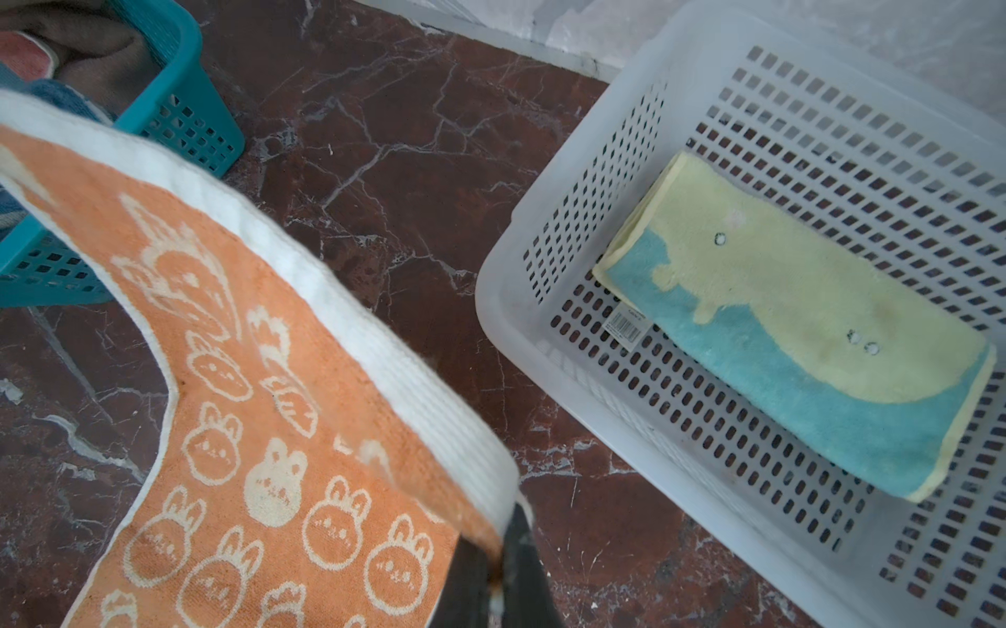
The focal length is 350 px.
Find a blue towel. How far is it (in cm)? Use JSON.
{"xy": [864, 369], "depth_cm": 25.1}
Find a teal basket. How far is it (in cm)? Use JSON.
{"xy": [179, 114], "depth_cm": 27.2}
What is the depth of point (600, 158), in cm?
22.6
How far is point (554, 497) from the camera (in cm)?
27.5
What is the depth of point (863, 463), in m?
0.237
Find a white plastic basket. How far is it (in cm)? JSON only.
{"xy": [882, 162], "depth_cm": 23.1}
